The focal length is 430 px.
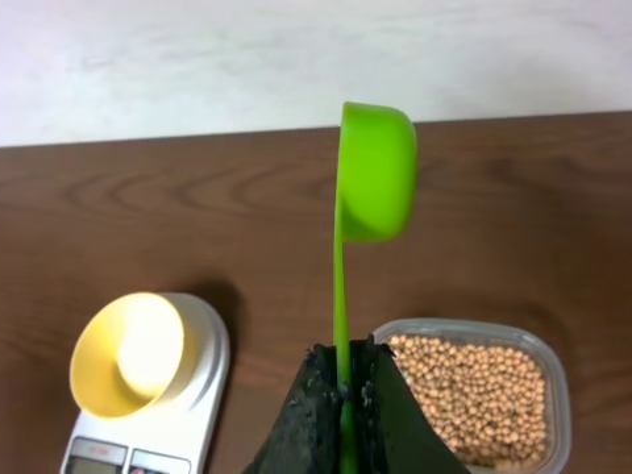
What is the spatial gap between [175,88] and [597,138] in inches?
20.98

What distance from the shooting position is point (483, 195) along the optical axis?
1.593 feet

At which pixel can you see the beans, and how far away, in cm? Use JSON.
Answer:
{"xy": [477, 394], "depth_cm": 34.8}

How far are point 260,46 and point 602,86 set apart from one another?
1.297 ft

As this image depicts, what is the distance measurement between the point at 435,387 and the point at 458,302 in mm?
114

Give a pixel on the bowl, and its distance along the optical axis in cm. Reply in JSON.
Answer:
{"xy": [128, 354], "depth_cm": 45.4}

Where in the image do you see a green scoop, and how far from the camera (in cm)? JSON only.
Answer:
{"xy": [373, 166], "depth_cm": 12.9}

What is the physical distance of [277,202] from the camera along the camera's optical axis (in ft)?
1.835

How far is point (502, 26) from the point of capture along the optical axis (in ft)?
1.400

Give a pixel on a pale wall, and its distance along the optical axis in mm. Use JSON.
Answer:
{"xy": [181, 53], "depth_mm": 522}

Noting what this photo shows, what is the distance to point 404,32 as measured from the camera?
0.450 metres

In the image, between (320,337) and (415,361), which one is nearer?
(415,361)

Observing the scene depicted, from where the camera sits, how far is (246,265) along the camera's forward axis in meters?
0.524

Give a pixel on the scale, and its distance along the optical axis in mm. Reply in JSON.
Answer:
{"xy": [202, 394], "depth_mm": 432}

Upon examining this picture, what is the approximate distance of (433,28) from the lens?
440 millimetres

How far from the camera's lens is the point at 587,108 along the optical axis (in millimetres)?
497

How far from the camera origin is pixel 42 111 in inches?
26.25

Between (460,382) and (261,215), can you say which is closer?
(460,382)

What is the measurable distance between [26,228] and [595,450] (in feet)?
2.509

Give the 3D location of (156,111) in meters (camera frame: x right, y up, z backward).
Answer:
(-0.231, 0.182, -0.627)

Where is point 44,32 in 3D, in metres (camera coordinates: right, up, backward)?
(-0.331, 0.250, -0.530)
